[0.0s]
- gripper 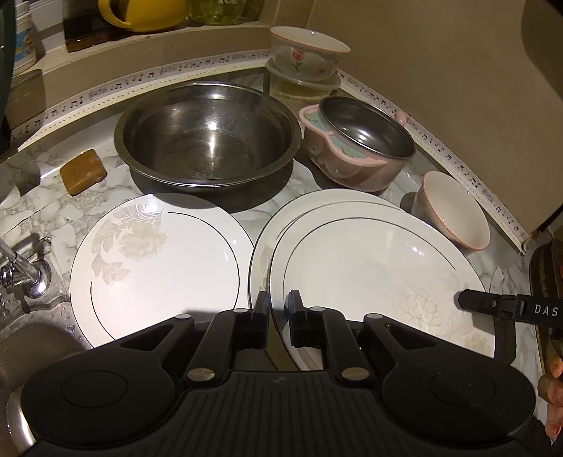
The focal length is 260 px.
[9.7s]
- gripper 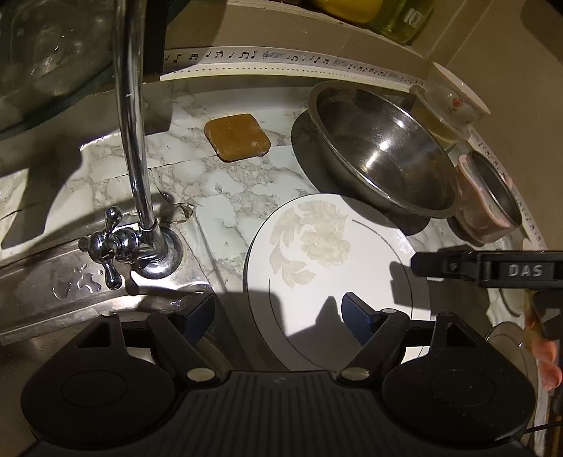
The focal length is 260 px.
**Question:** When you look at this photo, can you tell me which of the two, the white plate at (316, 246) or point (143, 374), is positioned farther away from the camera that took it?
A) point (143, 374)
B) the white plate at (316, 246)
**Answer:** B) the white plate at (316, 246)

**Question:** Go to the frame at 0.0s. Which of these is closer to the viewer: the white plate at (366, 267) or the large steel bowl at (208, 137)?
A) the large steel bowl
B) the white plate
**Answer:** B) the white plate

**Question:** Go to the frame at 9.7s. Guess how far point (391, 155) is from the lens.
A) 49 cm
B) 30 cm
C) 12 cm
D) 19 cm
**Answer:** B) 30 cm

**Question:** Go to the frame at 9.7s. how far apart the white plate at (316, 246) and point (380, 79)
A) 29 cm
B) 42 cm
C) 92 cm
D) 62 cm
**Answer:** A) 29 cm

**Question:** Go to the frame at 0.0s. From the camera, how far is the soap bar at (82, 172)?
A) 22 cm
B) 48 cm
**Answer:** A) 22 cm

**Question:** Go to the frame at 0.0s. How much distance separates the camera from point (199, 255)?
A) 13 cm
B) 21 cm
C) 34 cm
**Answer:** B) 21 cm

